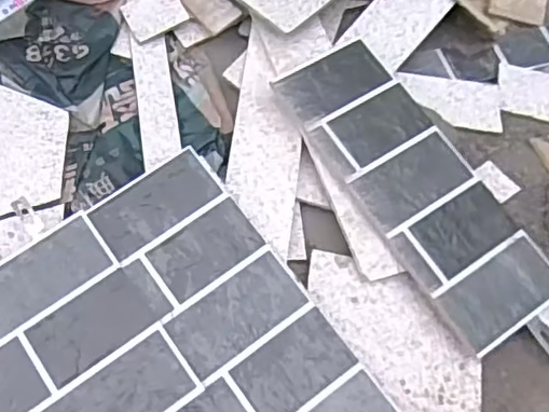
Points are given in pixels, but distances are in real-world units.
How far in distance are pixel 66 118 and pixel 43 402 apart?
28.3 cm

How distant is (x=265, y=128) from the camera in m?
0.649

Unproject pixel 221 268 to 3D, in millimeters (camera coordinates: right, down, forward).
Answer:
(-49, 55, 576)

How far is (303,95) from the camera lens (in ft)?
2.089

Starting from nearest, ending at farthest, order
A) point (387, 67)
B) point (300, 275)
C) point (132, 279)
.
point (132, 279) < point (300, 275) < point (387, 67)

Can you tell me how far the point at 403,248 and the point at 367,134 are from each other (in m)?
0.115

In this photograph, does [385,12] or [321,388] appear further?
[385,12]

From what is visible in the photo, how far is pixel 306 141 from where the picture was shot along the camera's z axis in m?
0.641

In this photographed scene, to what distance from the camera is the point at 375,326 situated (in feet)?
2.033

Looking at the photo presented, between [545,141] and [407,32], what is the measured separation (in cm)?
17.7

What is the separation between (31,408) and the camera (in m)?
0.490

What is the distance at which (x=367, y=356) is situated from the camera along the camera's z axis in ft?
1.998

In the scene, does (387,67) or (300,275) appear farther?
(387,67)

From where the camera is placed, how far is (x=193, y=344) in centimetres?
54.8

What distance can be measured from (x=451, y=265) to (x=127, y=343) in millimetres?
298

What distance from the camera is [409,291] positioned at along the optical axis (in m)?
0.637

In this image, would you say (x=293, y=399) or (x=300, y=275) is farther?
(x=300, y=275)

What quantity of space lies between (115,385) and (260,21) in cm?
39.2

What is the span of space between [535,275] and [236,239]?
273 millimetres

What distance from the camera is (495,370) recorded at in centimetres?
64.2

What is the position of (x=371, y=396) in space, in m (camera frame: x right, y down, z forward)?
(0.074, 0.156, 0.573)

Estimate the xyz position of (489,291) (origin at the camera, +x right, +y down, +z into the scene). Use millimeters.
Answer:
(181, 74, 633)

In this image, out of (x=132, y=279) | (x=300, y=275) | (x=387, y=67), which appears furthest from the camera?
(x=387, y=67)
